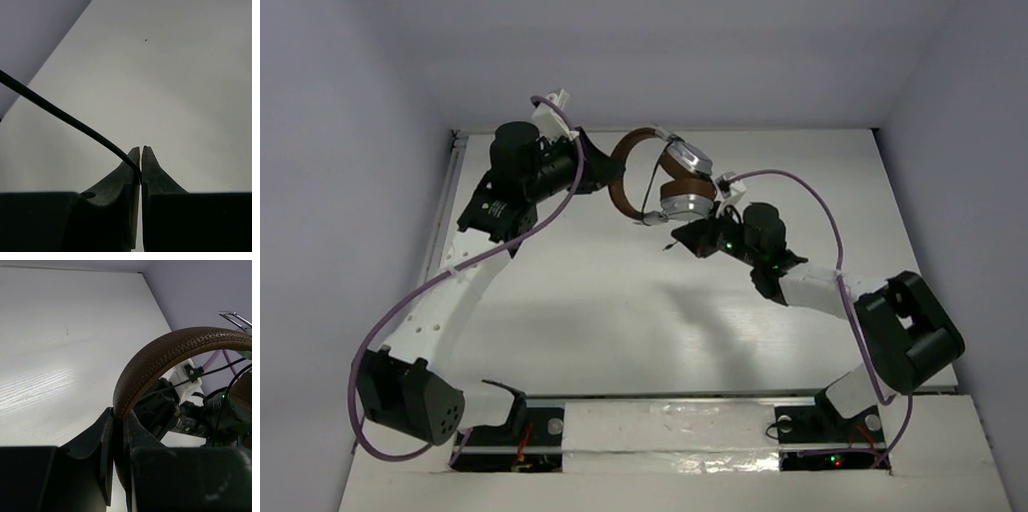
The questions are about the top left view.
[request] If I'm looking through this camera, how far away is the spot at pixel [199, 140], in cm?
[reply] 27.4
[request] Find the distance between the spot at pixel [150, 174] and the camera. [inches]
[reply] 3.8
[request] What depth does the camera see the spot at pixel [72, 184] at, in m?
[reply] 0.377
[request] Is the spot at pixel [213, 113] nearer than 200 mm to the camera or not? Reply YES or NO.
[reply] NO.
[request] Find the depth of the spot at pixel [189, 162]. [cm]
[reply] 27.2
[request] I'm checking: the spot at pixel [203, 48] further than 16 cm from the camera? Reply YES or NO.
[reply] YES.
